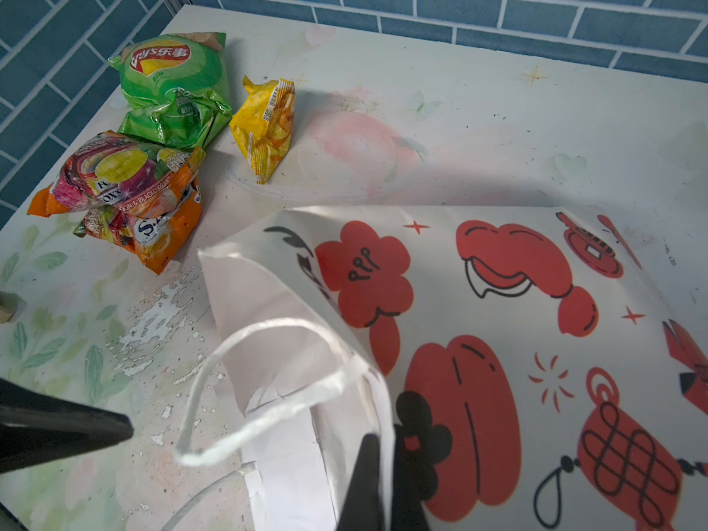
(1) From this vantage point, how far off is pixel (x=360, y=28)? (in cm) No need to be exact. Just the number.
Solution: 50
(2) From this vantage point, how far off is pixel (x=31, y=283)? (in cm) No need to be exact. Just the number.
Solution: 43
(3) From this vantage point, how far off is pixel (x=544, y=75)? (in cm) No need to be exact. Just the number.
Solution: 38
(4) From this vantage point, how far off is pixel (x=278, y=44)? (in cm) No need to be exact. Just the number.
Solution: 51
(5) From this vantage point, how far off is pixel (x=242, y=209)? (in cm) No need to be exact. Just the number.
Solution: 40
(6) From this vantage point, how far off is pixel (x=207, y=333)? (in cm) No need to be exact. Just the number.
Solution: 35
